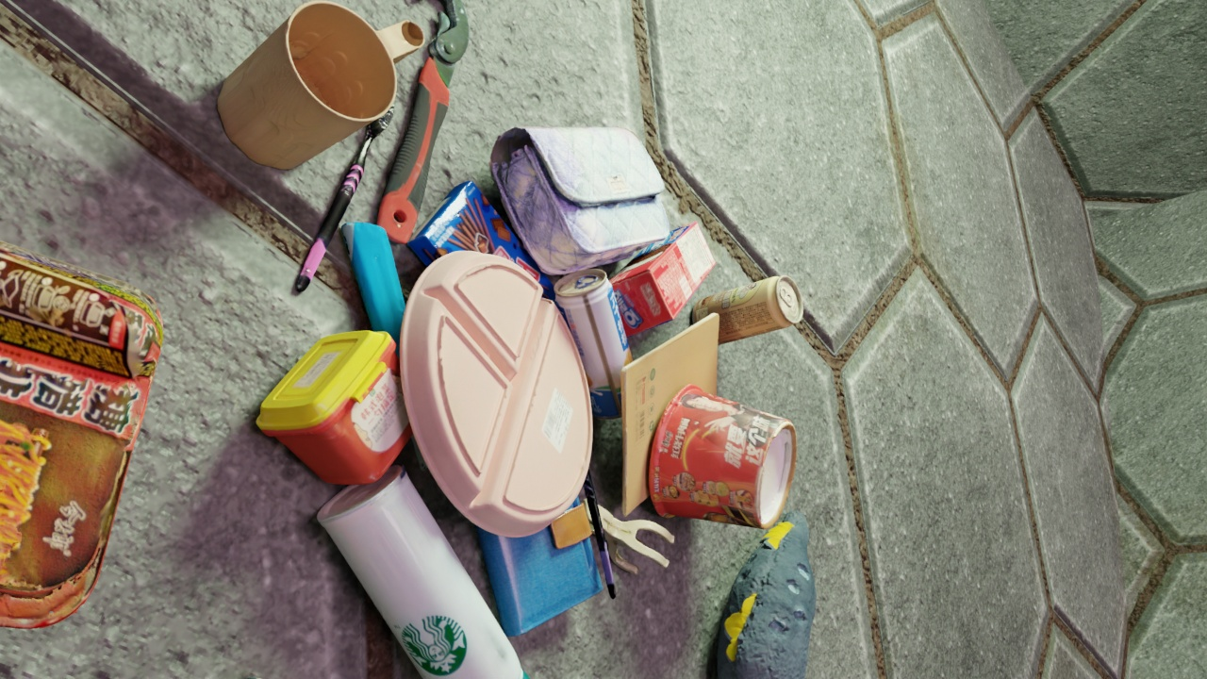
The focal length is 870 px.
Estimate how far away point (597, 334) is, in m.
0.771
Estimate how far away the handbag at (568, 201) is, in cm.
83.3
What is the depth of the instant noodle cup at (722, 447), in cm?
85.5
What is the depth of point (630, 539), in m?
0.776
